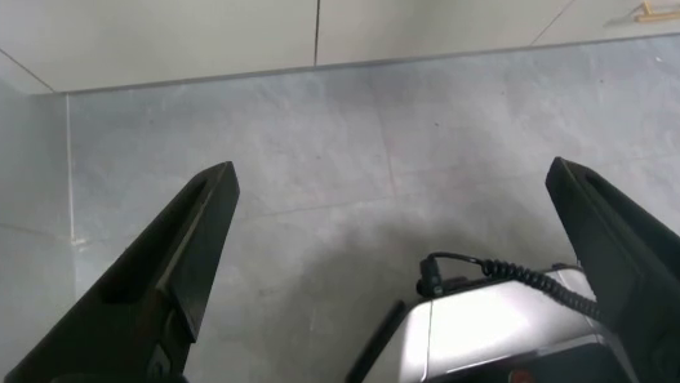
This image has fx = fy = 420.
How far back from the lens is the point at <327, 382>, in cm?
68.4 cm

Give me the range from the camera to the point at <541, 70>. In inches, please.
33.5 in

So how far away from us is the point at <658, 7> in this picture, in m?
0.676 m

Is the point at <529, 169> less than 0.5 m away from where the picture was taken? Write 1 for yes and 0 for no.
0

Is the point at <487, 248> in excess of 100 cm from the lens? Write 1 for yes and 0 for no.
0

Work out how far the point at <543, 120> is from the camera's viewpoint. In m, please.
0.828 m

